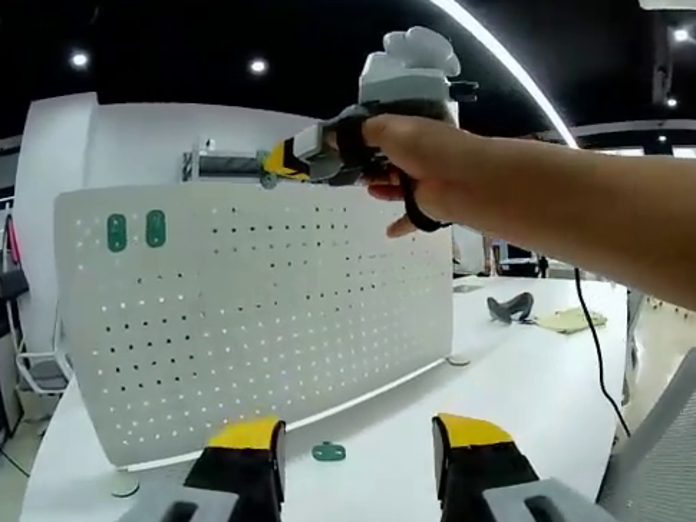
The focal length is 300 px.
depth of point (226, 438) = 8.2 centimetres.
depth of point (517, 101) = 331.0 centimetres.
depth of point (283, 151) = 25.3 centimetres.
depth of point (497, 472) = 6.0 centimetres.
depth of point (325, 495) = 27.0 centimetres.
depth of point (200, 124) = 248.2 centimetres.
